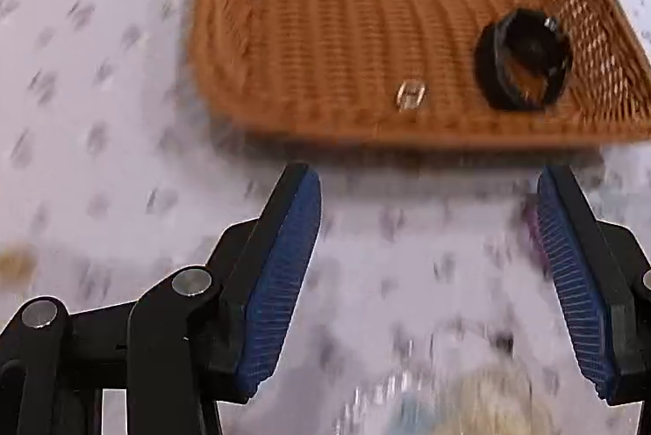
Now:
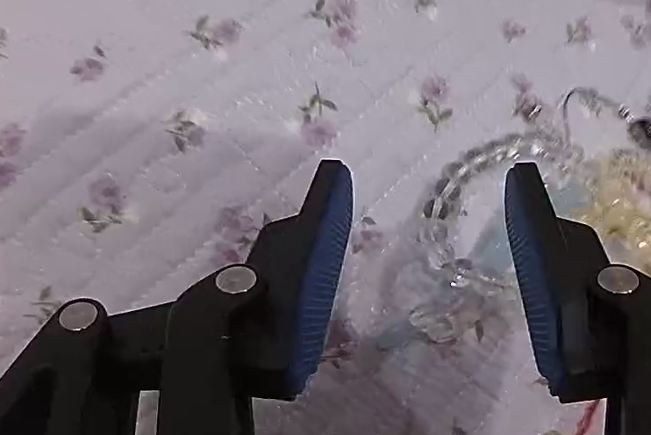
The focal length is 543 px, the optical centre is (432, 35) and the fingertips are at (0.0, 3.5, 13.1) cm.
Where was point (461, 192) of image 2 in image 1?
[355, 420]
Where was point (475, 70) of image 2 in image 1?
[355, 328]
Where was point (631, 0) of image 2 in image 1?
[492, 224]
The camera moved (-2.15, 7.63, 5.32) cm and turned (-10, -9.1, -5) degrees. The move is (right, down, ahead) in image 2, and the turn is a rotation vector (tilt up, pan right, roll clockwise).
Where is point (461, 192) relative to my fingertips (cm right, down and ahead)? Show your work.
In image 1: (355, 420)
Lens distortion: too large to triangulate
Depth by eye ≈ 16.0 cm
Right of the camera ≈ 0.9 cm
Down from the camera ≈ 4.8 cm
Offset = (right, down, depth) - fingertips = (0.9, 4.8, 16.0) - (0.0, 3.5, 13.1) = (0.9, 1.3, 2.9) cm
Would the fingertips close on that exact spot? no
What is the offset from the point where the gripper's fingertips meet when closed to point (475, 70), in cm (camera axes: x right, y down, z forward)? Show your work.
In image 1: (355, 328)
Lens distortion: too large to triangulate
Depth by eye ≈ 18.6 cm
Right of the camera = (x - centre x) × depth / focal length = (475 - 432) × 18.6 / 543 = 1.5 cm
Down from the camera = (y - centre y) × depth / focal length = (70 - 35) × 18.6 / 543 = 1.2 cm
Offset = (right, down, depth) - fingertips = (1.5, 1.2, 18.6) - (0.0, 3.5, 13.1) = (1.5, -2.3, 5.5) cm
Would the fingertips close on that exact spot? no
